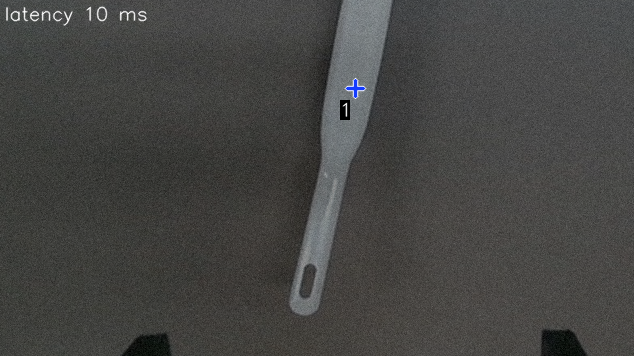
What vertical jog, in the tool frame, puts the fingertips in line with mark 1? Up 41 mm.
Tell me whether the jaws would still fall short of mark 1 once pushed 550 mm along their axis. No.
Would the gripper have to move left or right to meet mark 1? Left.
